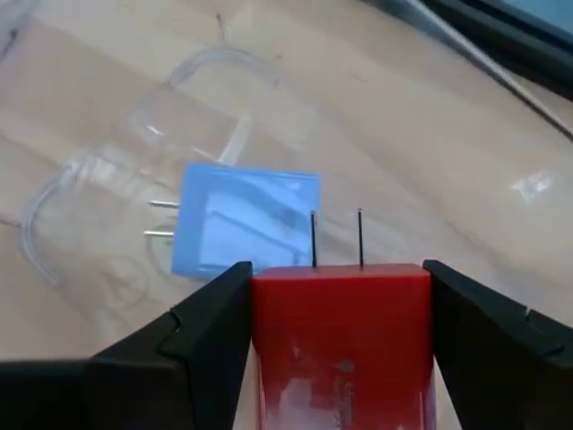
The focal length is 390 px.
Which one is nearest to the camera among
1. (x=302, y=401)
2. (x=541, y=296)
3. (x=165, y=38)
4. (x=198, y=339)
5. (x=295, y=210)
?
(x=198, y=339)

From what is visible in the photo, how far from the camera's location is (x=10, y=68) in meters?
0.202

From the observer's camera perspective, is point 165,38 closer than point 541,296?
No

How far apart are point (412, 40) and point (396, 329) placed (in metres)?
0.181

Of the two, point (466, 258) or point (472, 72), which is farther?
point (472, 72)

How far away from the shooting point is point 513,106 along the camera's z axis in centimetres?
20.6

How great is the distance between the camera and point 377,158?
7.81 inches

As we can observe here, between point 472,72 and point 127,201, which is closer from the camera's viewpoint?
point 127,201

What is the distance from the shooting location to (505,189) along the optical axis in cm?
19.6

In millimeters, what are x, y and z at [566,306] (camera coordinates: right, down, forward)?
(139, 45, 184)

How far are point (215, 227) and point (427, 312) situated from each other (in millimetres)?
91

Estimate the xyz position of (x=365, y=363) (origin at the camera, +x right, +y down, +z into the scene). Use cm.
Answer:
(1.9, 3.5, 9.1)

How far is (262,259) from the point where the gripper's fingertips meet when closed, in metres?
0.050

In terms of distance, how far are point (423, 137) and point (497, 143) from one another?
4.1 centimetres

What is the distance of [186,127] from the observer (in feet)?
0.652

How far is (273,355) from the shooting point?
0.094 m

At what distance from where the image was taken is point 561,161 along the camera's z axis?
200 millimetres

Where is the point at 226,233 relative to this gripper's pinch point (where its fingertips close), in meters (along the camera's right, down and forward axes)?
(-0.039, -0.011, 0.045)

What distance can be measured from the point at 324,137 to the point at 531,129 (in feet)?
0.376

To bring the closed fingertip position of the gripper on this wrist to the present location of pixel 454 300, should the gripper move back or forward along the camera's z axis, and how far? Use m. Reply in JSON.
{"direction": "back", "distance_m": 0.026}

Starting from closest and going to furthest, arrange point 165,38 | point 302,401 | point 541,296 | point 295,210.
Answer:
point 302,401
point 295,210
point 541,296
point 165,38

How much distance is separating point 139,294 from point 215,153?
76mm

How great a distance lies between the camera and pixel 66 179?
19.1cm

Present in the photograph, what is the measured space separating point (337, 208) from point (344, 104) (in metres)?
0.057

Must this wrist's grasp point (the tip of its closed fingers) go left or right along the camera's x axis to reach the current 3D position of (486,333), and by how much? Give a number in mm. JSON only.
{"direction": "right", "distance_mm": 21}

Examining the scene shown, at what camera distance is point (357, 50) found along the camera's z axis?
21.1 centimetres

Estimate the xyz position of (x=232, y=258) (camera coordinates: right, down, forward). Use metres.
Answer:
(-0.021, 0.017, 0.152)
